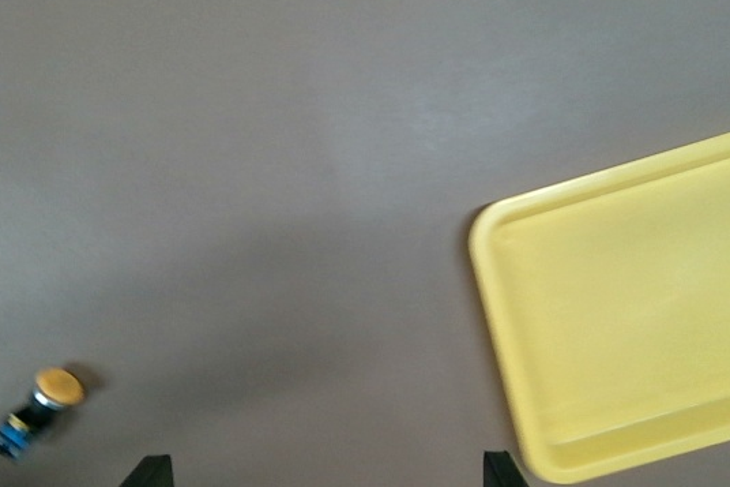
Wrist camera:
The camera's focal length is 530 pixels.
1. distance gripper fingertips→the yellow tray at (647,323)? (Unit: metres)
roughly 0.414 m
